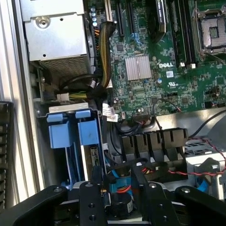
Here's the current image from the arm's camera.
Compute the depth of the spot at (15, 138) in camera coordinates.
35.8 cm
what is distance of the spot at (195, 89) to the camera
36.4 cm
How far into the scene is the spot at (124, 48), counting from the camera?
35.3 cm
How far would I have to move to get from the spot at (124, 48) to the spot at (187, 120) in a straight line?
18.8 cm
So how far away from us is the spot at (187, 120) in this picture?
37.3 cm
How far off is the spot at (214, 47) from whoever took this picture?
36.4 cm
Can you tell how far the spot at (116, 40) is from the camera?
35.2 cm
How far from the camera would you say the spot at (8, 48) is?
35.9 cm
